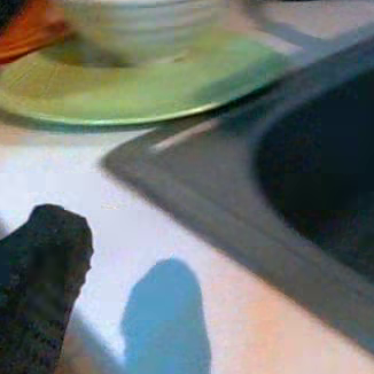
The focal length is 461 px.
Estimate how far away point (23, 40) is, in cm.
44.9
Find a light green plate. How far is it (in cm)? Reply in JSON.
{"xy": [142, 84], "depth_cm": 35.5}
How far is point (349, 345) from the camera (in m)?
0.163
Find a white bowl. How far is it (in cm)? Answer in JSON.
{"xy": [145, 1], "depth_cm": 32.2}
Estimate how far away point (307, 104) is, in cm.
34.5
